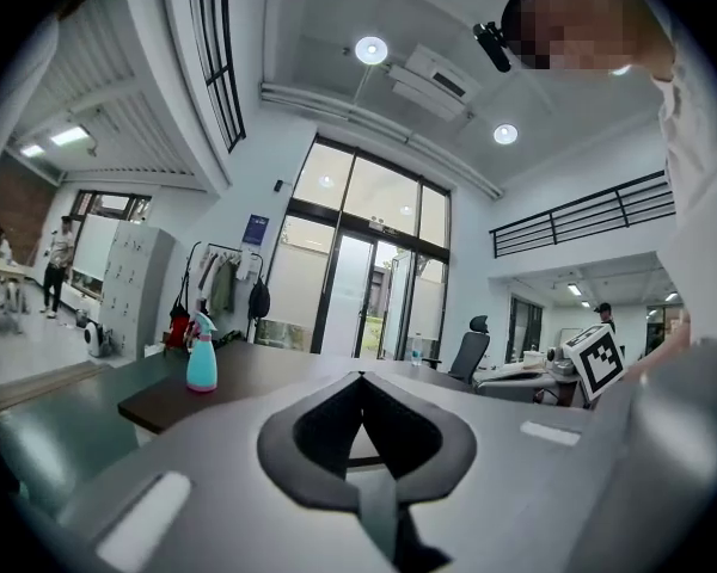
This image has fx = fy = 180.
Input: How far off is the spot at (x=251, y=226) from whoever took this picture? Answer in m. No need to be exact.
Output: 2.4
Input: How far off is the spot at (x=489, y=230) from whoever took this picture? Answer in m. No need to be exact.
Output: 4.1
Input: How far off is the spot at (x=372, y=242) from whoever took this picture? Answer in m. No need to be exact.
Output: 3.3
